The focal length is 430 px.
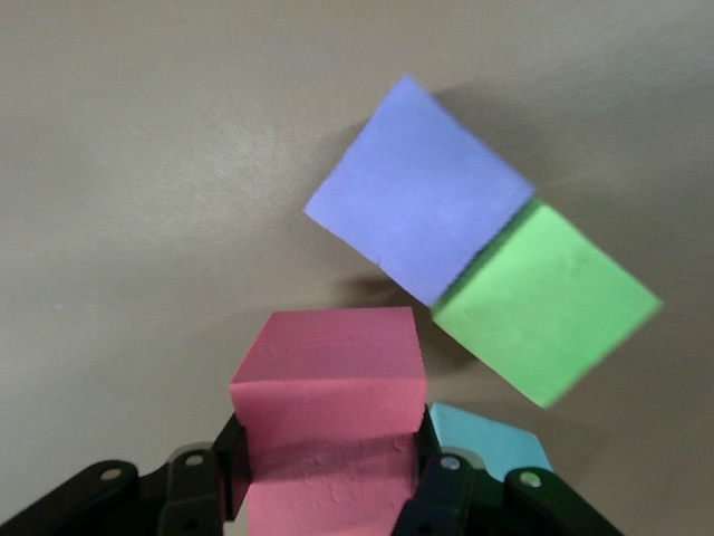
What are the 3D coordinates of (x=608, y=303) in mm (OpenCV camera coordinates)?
(92, 11, 160)

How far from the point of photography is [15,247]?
245mm

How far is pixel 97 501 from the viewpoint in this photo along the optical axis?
96 millimetres

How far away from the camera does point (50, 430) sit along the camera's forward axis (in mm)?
279

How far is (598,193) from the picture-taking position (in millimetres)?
206

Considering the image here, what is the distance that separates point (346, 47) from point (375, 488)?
0.18 metres

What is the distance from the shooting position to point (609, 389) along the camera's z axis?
233mm

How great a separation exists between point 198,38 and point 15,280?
177mm

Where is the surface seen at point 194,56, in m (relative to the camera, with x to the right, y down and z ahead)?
(-0.080, -0.104, 0.207)

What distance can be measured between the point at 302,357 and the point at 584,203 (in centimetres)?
15.6

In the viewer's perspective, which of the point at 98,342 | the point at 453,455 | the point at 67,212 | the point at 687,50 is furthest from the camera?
the point at 98,342

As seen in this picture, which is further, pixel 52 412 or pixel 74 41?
pixel 52 412

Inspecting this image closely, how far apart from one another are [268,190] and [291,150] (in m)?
0.02

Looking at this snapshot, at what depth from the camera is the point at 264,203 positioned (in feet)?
0.73

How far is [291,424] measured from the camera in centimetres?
13.1

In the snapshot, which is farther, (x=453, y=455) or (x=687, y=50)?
(x=687, y=50)

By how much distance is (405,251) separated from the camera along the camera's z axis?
0.535 ft

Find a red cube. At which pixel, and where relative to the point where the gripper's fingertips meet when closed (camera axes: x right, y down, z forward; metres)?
[329,408], offset (0.001, -0.022, -0.035)
